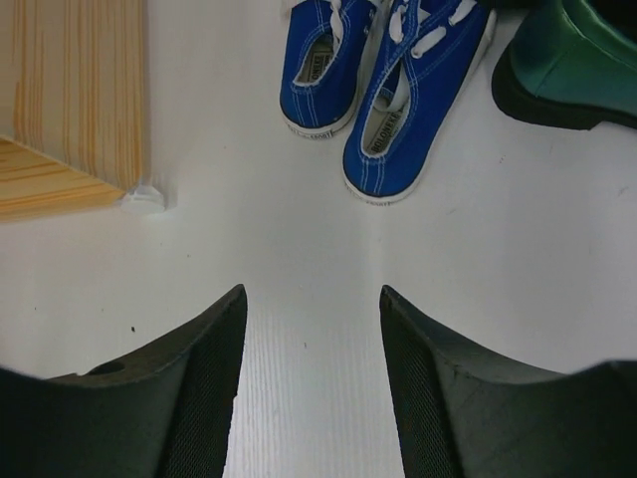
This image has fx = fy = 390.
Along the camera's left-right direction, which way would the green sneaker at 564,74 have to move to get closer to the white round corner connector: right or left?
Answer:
left
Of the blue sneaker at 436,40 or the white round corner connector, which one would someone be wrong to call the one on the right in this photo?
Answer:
the white round corner connector
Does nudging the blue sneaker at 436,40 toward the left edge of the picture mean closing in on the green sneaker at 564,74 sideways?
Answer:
no
